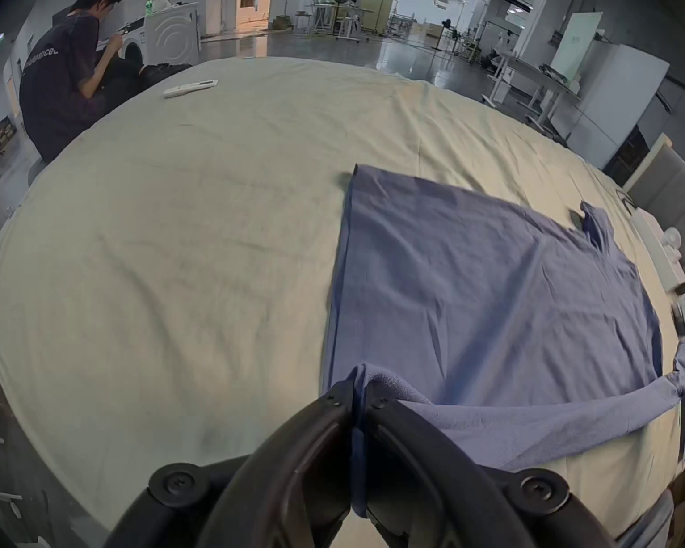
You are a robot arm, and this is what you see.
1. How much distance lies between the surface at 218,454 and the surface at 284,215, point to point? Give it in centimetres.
23.2 cm
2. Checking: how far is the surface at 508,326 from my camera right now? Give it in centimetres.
22.1 cm
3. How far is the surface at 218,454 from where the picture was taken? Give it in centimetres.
14.1 cm
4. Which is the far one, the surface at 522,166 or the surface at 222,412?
The surface at 522,166
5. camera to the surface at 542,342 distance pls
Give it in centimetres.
21.4 cm
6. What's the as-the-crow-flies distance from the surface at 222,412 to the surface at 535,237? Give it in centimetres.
43.2 cm
